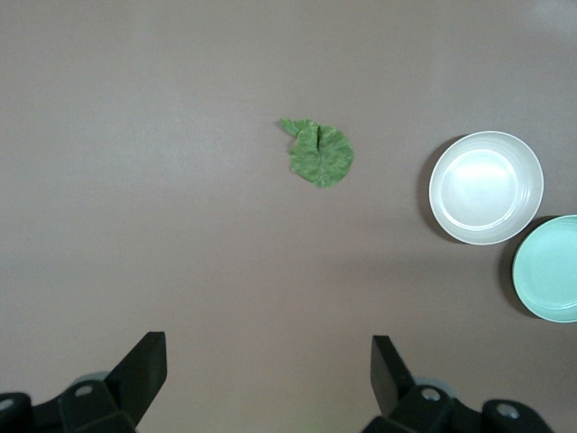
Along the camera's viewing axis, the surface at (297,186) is 633 millimetres out.
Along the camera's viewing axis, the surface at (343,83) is 608 millimetres out.
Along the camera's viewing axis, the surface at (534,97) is 607 millimetres out.
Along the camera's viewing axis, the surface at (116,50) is 606 millimetres out.
